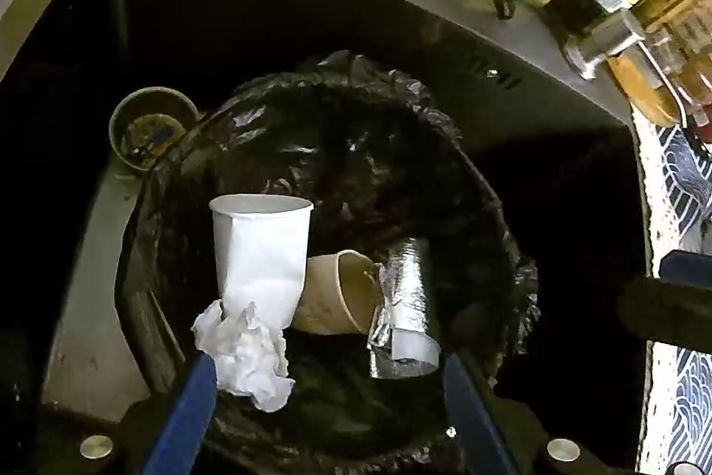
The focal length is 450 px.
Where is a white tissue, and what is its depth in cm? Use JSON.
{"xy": [247, 350], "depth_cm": 26.6}
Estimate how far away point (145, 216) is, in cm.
20.9
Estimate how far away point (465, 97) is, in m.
0.316
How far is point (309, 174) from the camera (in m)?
0.362
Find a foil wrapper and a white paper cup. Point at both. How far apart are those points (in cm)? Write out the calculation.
Foil wrapper: pixel (402, 347), depth: about 30.0 cm
White paper cup: pixel (259, 230), depth: about 28.5 cm
Difference across the image: about 12.2 cm
Depth difference = 30.0 - 28.5 = 1.5 cm
Distance = sqrt(difference across the image^2 + depth difference^2) = sqrt(12.2^2 + 1.5^2) = 12.3 cm
